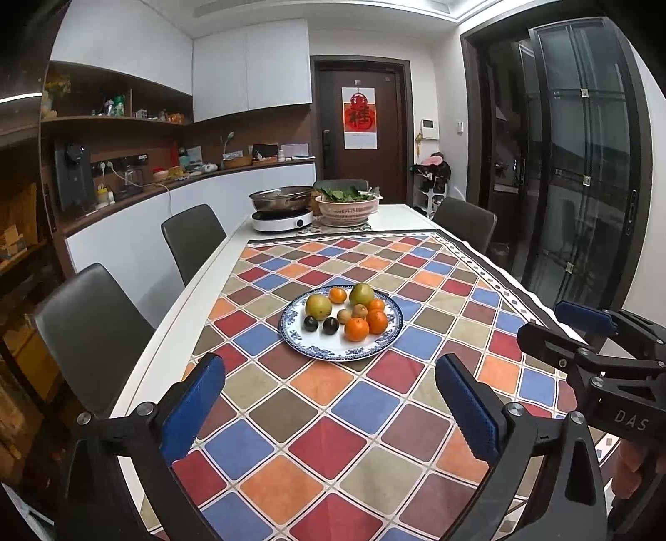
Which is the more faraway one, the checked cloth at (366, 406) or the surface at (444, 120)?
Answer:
the surface at (444, 120)
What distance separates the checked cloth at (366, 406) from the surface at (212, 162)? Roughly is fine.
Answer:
approx. 2434 mm
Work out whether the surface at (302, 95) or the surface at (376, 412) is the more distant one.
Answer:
the surface at (302, 95)
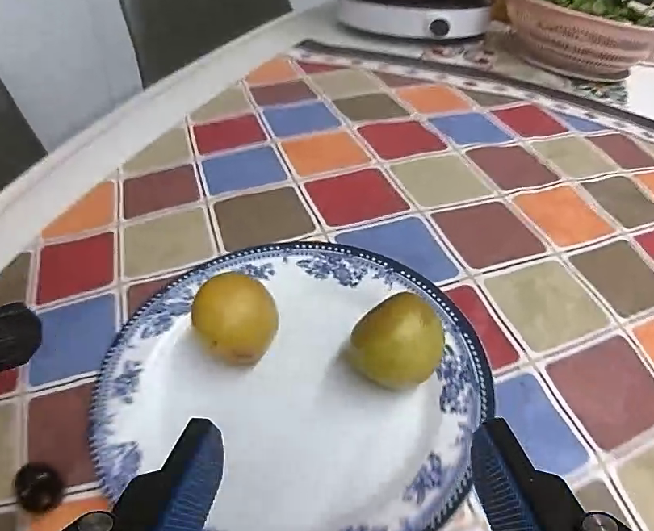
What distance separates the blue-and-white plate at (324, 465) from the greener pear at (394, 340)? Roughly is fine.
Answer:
approx. 71 mm
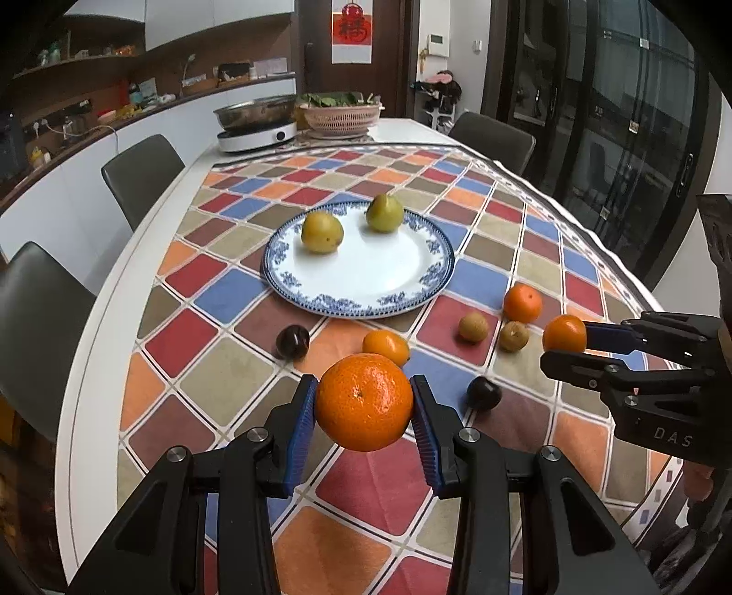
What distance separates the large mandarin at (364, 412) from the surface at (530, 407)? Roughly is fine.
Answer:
approx. 182 mm
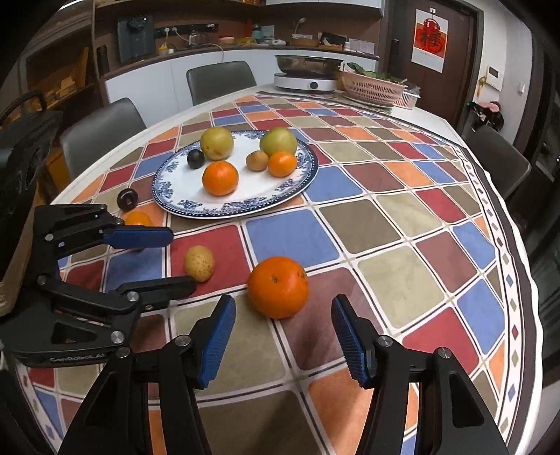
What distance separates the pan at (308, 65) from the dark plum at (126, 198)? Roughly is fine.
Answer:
approx. 697 mm
